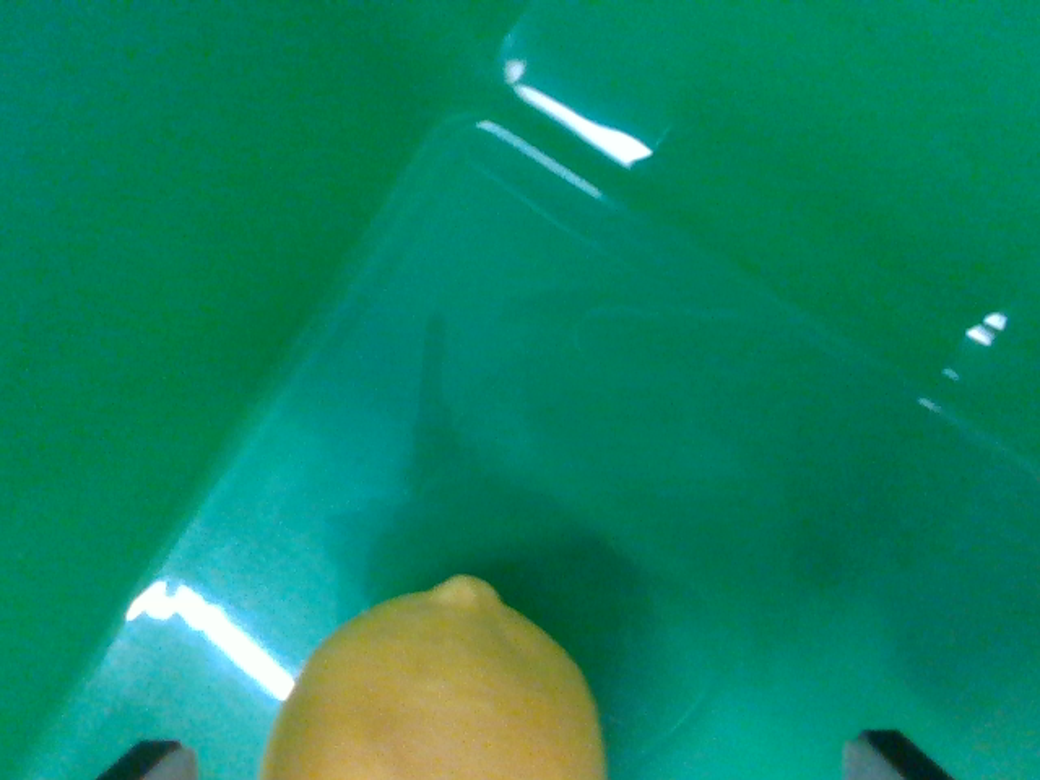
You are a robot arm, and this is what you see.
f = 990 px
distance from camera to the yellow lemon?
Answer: 14.2 cm
